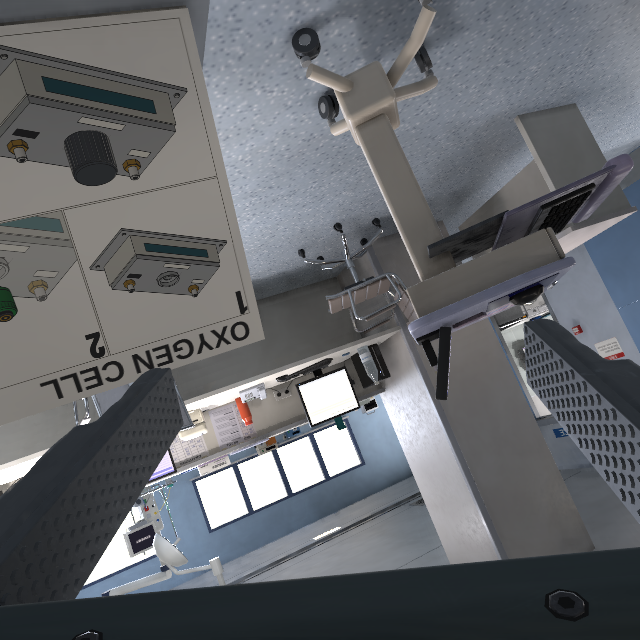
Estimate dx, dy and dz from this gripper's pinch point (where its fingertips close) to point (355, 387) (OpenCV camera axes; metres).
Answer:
(0.293, 0.555, 4.563)

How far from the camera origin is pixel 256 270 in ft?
13.130

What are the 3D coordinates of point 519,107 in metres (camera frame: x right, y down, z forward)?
(1.097, -1.168, 3.077)

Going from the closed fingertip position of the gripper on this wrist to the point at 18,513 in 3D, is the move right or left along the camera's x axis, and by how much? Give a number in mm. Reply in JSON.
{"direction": "left", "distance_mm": 76}

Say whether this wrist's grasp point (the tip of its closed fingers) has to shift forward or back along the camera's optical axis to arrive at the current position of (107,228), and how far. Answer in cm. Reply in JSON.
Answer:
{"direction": "forward", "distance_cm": 27.1}

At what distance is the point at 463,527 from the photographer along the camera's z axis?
4.286 metres

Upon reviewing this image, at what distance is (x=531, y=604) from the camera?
6.5 cm

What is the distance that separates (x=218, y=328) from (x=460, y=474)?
3890mm

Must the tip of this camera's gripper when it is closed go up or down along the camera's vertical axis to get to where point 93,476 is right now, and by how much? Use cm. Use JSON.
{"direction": "down", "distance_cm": 2.0}

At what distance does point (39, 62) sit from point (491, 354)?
13.952ft

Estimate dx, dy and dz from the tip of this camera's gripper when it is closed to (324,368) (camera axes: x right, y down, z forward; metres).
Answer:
(0.028, 0.391, 4.539)

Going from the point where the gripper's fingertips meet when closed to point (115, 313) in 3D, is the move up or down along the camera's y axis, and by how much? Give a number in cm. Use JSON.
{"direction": "up", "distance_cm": 2.6}

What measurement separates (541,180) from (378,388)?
2117 millimetres

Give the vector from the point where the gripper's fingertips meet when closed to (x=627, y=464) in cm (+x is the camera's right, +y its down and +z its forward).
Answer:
(5.9, 1.2, -8.2)

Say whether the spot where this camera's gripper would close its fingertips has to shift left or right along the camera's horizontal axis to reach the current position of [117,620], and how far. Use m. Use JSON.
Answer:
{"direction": "left", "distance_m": 0.036}

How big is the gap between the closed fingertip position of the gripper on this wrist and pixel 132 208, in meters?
0.345

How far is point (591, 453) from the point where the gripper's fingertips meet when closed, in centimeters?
8.7

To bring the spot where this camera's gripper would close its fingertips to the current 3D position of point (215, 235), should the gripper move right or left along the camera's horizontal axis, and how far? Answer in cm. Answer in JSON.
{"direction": "left", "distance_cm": 10.6}

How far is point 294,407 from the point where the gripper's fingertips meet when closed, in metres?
4.430

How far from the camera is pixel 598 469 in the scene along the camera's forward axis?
0.145 metres
